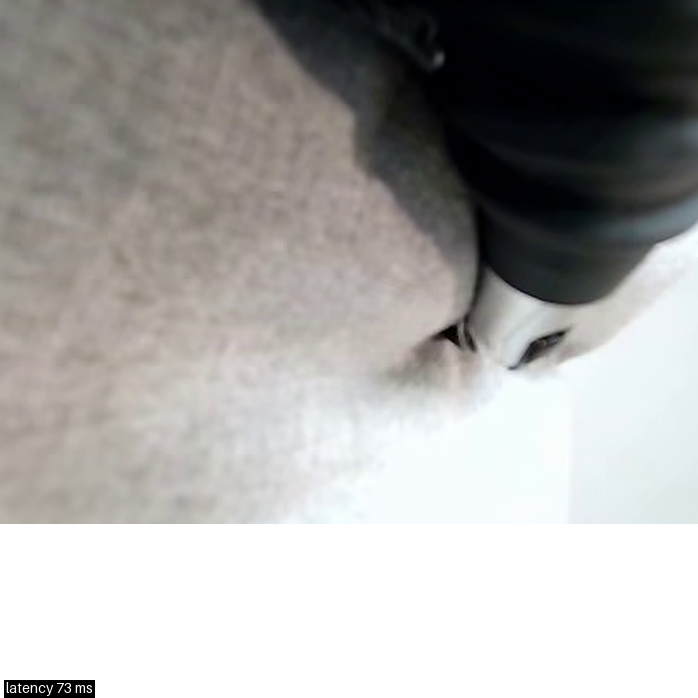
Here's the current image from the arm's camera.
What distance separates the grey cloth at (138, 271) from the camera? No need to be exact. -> Estimated at 56 mm.
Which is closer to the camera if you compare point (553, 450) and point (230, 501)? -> Point (230, 501), by the look of it.
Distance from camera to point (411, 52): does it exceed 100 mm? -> Nope
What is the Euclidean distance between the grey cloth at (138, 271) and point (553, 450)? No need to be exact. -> approx 108 mm
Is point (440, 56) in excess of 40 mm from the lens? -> Yep
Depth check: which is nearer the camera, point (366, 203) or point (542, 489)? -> The nearer one is point (366, 203).
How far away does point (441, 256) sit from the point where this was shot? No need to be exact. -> Roughly 76 mm.
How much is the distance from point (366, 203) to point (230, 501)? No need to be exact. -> Around 48 mm, point to point.
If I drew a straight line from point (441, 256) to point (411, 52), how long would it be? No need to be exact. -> The distance is about 35 mm.
